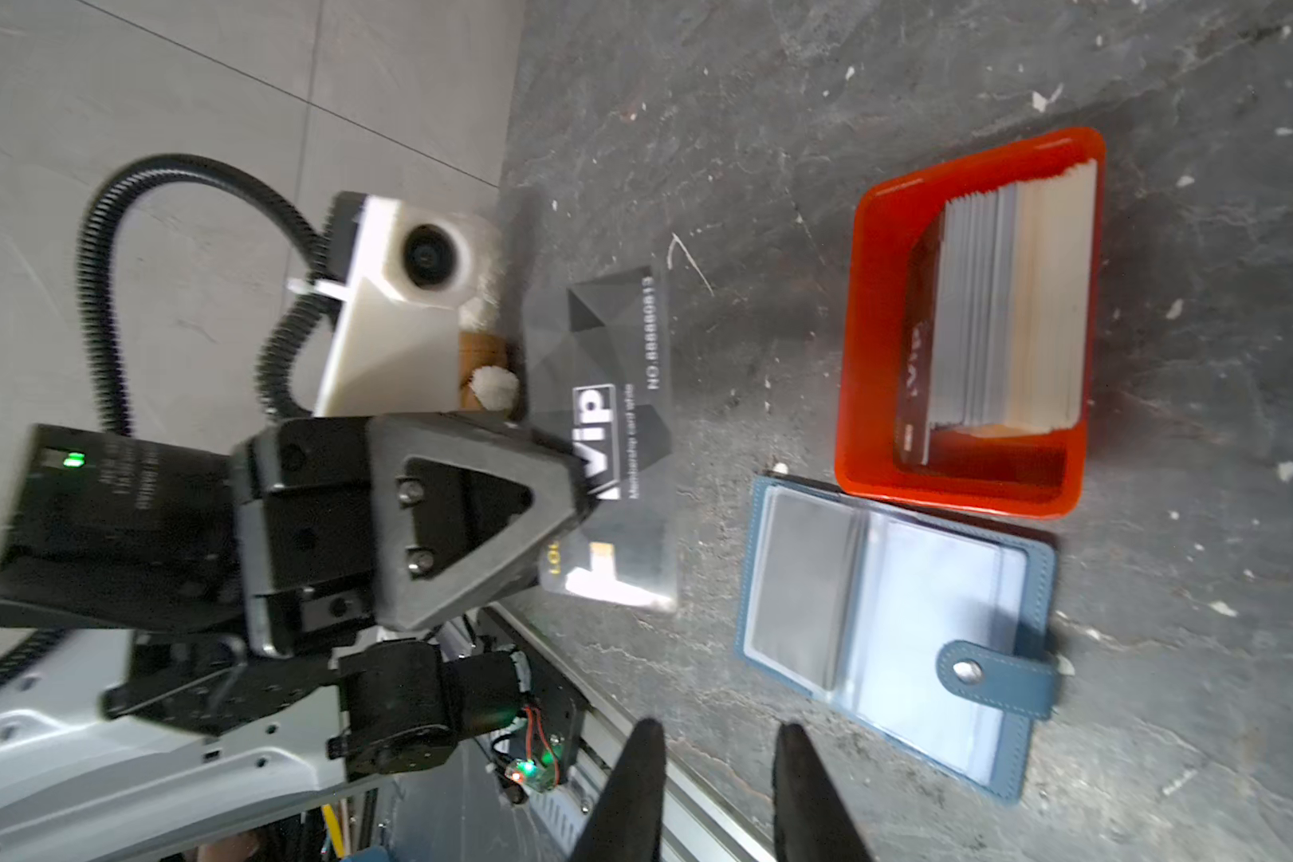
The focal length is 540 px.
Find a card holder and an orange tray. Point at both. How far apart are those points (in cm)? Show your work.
Card holder: at (890, 631), depth ≈ 25.7 cm
Orange tray: at (877, 334), depth ≈ 25.7 cm
Gap across the image ≈ 13.4 cm
Depth gap = 25.7 - 25.7 = 0.0 cm
Straight-line distance = √(gap across the image² + depth gap²) = √(13.4² + 0.0²) = 13.4 cm
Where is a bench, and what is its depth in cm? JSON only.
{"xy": [1271, 665], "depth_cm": 17.6}
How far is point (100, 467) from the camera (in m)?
0.177
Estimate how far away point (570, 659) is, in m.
0.456
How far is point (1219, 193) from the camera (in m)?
0.193
